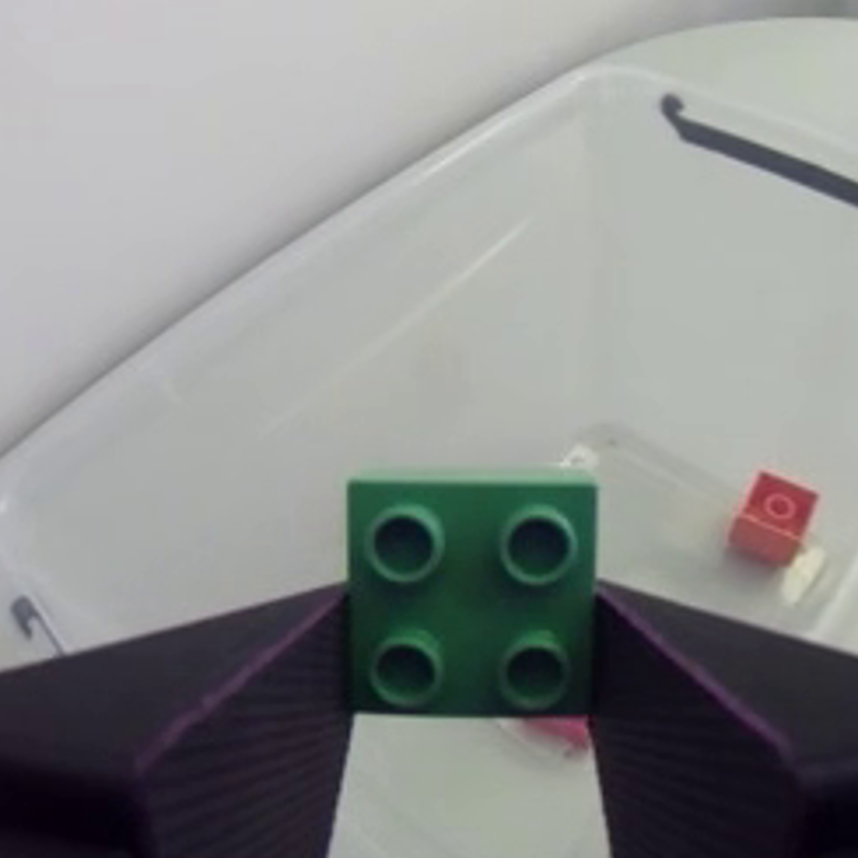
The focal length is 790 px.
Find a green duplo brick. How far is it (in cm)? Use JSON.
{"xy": [474, 590], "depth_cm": 10.0}
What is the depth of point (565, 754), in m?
0.287
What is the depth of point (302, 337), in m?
0.233
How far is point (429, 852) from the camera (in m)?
0.264
